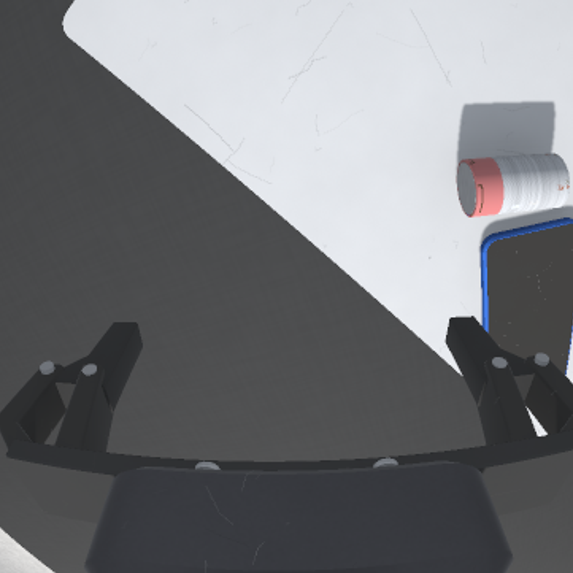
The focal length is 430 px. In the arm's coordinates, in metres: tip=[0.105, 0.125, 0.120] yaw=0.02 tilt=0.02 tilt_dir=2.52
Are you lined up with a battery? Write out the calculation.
Battery: at (511, 184)
Going straight down, the gripper lands at: (296, 219)
Gap right in the picture ≈ 0.117 m
Gap up in the picture ≈ 0.032 m
Picture right, in the arm's axes = (cos(yaw), sin(yaw)) = (cos(0.02), sin(0.02)) = (1.000, 0.020)
Picture up, in the arm's axes = (-sin(yaw), cos(yaw)) = (-0.020, 1.000)
Move = gap right × picture right + gap up × picture up = 0.117 × (1.000, 0.020) + 0.032 × (-0.020, 1.000) = (0.116, 0.034) m
Goal = tip + move = (0.105, 0.125) + (0.116, 0.034) = (0.221, 0.159) m
Distance to move = √(0.116² + 0.034²) = 0.121 m
Lined up (within 0.02 m)? 0.121 ≥ 0.02, so no
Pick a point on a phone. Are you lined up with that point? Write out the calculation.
Phone: at (532, 288)
Going straight down, the gripper lands at: (296, 219)
Gap right in the picture ≈ 0.160 m
Gap up in the picture ≈ -0.044 m
Picture right, in the arm's axes = (cos(yaw), sin(yaw)) = (cos(0.02), sin(0.02)) = (1.000, 0.020)
Picture up, in the arm's axes = (-sin(yaw), cos(yaw)) = (-0.020, 1.000)
Move = gap right × picture right + gap up × picture up = 0.160 × (1.000, 0.020) + (-0.044) × (-0.020, 1.000) = (0.161, -0.041) m
Goal = tip + move = (0.105, 0.125) + (0.161, -0.041) = (0.266, 0.084) m
Distance to move = √(0.161² + (-0.041)²) = 0.166 m
Lined up (within 0.02 m)? 0.166 ≥ 0.02, so no
